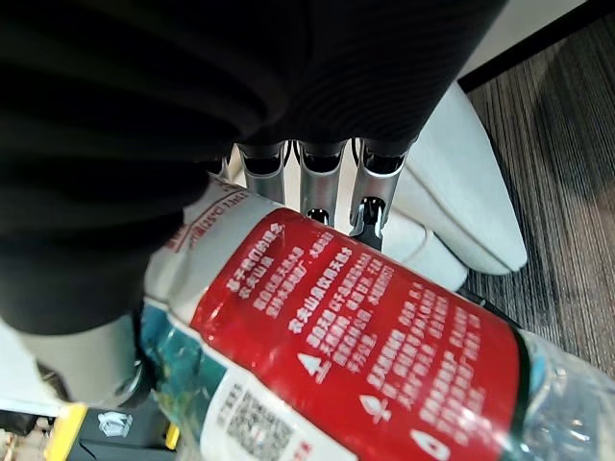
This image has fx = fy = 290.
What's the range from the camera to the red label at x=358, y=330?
0.071 m
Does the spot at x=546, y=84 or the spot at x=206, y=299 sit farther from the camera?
the spot at x=546, y=84
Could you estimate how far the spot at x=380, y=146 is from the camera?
0.094 m
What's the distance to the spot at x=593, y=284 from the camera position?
0.445 m
